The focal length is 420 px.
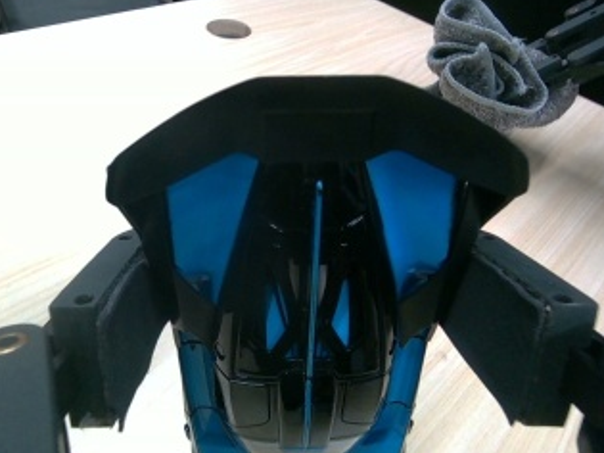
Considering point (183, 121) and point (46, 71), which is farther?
point (46, 71)

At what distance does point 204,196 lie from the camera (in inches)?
2.86

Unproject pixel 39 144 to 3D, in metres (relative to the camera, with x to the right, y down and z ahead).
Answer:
(-0.184, -0.057, 0.274)

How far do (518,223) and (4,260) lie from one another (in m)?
0.336

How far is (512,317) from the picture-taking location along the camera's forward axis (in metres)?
0.075

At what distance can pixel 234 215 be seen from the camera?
2.92 inches

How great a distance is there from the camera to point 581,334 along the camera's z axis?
0.069 metres

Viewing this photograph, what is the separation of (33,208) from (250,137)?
0.762 ft

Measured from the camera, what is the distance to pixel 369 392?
8.8 centimetres

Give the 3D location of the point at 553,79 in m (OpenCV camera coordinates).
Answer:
(0.171, -0.101, 0.301)

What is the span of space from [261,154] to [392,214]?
2.7cm

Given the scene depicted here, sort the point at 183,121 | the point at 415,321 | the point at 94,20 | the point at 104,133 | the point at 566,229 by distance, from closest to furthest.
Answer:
the point at 183,121
the point at 415,321
the point at 104,133
the point at 566,229
the point at 94,20

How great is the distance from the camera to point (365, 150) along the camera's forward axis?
66 mm

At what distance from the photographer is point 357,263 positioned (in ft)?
0.259

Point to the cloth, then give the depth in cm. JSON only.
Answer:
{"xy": [489, 66], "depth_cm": 30.3}

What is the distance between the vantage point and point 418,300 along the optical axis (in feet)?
0.272

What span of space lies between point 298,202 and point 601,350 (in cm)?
5.2

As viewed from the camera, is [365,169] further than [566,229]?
No
